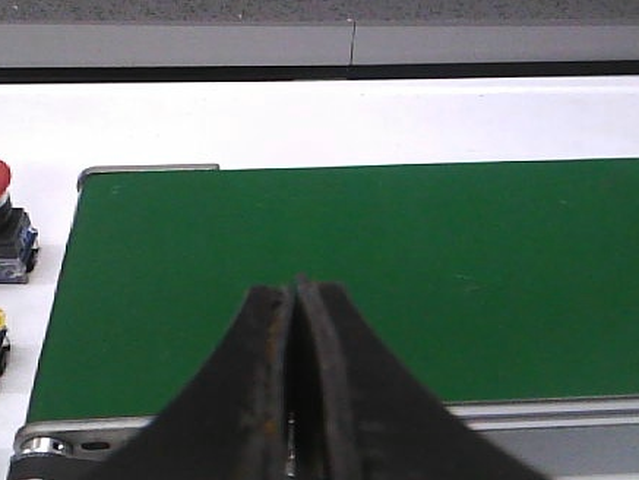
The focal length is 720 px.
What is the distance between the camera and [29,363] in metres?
0.397

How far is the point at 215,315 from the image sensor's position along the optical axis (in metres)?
0.340

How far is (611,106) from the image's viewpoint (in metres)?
0.572

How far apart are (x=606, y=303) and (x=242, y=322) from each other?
0.961ft

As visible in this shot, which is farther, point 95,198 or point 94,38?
point 94,38

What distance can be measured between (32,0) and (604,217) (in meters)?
0.417

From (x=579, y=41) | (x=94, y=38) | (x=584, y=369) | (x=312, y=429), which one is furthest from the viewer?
(x=579, y=41)

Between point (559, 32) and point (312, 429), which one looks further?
point (559, 32)

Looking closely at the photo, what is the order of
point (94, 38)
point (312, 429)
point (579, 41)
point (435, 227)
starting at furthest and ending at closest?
point (579, 41) → point (94, 38) → point (435, 227) → point (312, 429)

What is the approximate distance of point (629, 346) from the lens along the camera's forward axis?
338 millimetres

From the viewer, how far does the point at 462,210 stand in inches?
15.42

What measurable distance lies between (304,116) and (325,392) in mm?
478

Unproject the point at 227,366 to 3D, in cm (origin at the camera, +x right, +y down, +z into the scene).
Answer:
(-1.1, 1.5, 8.8)

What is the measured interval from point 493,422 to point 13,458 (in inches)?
7.84

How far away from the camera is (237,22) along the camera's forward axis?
1.767ft

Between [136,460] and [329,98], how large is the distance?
0.515 metres

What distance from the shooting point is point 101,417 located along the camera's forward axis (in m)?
0.304

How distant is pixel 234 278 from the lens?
35.5cm

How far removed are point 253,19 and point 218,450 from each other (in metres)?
0.505

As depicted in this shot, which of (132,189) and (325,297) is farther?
(132,189)

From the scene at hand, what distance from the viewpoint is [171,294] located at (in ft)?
1.137

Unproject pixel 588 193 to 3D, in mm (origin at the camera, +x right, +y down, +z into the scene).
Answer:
(148, -26, 404)

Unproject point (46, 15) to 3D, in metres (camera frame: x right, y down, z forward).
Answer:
(-0.207, -0.169, 0.523)
